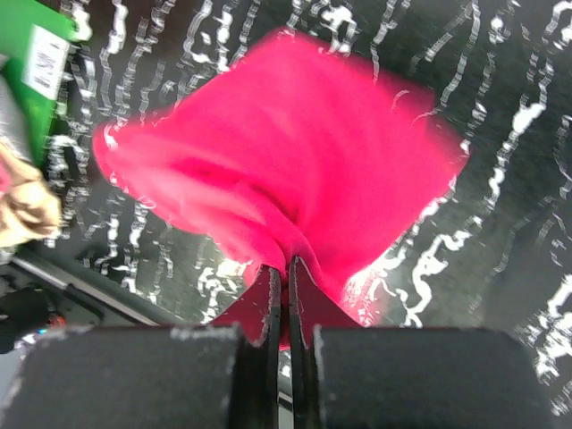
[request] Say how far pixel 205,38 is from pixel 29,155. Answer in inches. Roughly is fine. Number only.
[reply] 10
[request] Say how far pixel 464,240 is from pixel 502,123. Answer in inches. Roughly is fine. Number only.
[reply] 4
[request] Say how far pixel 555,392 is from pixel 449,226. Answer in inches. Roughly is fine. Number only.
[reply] 13
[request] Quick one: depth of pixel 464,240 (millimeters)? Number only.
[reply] 338
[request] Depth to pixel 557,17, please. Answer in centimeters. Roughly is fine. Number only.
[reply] 29
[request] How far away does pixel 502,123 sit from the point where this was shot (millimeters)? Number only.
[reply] 310
